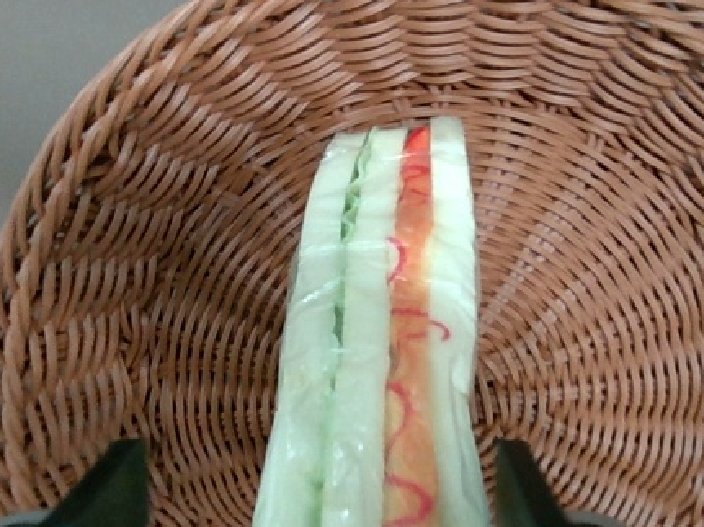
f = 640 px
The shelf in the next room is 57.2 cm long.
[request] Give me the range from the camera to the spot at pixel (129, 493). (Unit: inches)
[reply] approx. 5.6 inches
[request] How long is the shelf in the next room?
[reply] 57.2 cm
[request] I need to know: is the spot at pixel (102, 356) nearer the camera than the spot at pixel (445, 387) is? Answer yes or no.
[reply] no
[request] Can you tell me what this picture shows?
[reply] A plastic-wrapped sandwich with green and orange-red fillings sits in a brown wicker basket, with dark gripper fingertips at the bottom edge.
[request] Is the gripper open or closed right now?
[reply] The gripper is open.
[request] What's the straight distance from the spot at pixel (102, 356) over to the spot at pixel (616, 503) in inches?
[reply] approx. 7.9 inches
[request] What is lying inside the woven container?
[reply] A wrapped sandwich is lying in the wicker basket.
